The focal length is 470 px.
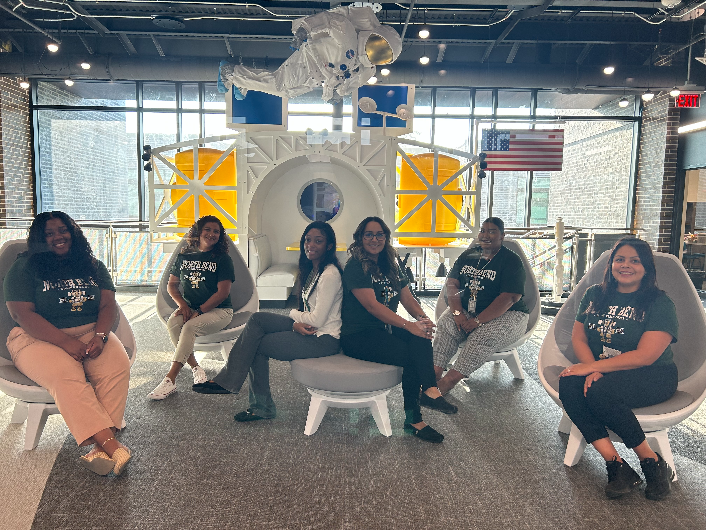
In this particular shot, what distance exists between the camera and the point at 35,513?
201 centimetres

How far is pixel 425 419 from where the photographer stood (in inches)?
120

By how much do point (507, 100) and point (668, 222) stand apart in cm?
362

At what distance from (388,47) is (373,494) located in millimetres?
3017

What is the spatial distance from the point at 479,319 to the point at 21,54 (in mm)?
7962

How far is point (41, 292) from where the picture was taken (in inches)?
99.2

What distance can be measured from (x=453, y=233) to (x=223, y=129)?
5.29m

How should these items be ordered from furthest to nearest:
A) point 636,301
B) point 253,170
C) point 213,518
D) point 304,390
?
point 253,170 > point 304,390 > point 636,301 > point 213,518

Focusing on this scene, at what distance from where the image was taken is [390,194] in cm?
552

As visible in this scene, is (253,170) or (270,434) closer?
(270,434)

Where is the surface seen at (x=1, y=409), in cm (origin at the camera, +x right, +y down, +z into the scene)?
(-234, 96, 309)

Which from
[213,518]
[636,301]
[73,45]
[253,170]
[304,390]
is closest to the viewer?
[213,518]

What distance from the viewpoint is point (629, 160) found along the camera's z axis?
29.5ft

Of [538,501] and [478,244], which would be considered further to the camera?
[478,244]

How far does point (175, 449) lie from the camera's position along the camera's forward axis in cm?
257

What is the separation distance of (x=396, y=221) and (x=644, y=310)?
357cm

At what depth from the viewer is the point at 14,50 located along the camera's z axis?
7.73m

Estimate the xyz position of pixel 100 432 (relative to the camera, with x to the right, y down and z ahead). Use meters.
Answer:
(-1.26, 0.83, 2.31)

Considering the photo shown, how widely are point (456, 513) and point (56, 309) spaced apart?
230 cm

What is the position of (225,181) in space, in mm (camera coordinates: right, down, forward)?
(-1554, -1019, 5668)

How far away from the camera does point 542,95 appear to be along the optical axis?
349 inches

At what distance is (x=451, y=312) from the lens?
348cm

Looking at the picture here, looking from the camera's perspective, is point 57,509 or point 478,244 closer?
point 57,509
